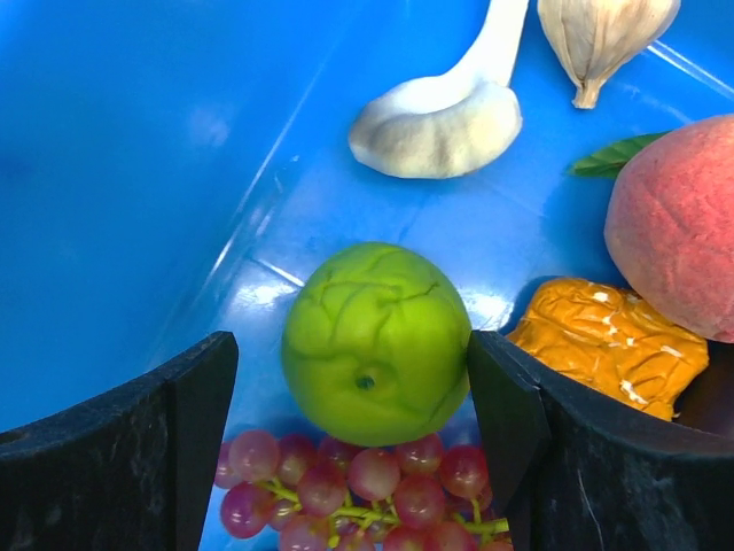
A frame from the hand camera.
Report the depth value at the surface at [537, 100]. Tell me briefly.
It's 207 millimeters away.
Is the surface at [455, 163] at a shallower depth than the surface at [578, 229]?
yes
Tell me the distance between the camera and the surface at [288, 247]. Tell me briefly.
The camera is 207 millimeters from the surface at [288, 247].
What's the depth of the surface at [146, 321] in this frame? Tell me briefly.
Estimated at 187 millimeters.
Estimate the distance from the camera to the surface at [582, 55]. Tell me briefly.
I'd say 182 millimeters.
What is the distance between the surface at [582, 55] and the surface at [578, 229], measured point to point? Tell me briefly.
Looks like 68 millimeters.
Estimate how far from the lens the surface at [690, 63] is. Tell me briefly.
Close to 206 millimeters.
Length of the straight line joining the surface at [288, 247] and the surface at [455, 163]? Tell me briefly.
It's about 80 millimeters.
